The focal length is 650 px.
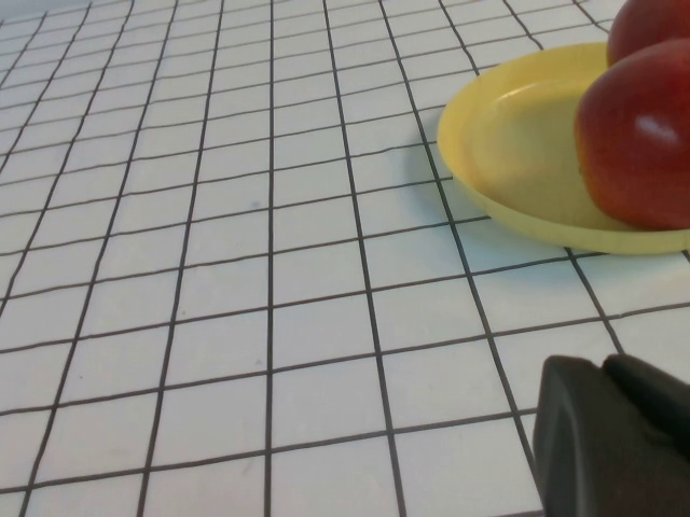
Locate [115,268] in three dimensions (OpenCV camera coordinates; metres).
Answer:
(-0.123, -0.002, 0.359)

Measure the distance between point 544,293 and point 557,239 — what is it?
29 mm

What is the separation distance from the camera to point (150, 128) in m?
0.470

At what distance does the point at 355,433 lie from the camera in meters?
0.259

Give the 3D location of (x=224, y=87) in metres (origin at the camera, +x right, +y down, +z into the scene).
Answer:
(-0.089, -0.142, 0.501)

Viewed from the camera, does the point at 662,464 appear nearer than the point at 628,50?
Yes

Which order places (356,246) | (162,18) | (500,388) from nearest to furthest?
1. (500,388)
2. (356,246)
3. (162,18)

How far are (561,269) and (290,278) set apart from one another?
0.131 m

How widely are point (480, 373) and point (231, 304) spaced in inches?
4.98

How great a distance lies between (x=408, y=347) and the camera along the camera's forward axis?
286 mm

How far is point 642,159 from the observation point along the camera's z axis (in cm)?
27.1

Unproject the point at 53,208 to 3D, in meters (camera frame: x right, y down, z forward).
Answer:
(-0.180, -0.041, 0.413)

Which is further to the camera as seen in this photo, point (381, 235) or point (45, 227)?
point (45, 227)

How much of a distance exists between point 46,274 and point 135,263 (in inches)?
2.00

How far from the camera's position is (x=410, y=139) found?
40.8 cm

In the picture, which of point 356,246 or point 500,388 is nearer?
point 500,388

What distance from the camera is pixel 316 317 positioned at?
0.309 meters

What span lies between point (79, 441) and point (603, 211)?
257mm

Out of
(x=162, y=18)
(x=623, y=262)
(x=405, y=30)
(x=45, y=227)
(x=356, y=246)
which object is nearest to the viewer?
(x=623, y=262)

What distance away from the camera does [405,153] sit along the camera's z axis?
397 millimetres

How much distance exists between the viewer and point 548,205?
336mm

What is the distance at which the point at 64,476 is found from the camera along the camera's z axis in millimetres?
265

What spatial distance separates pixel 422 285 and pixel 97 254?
0.609 ft
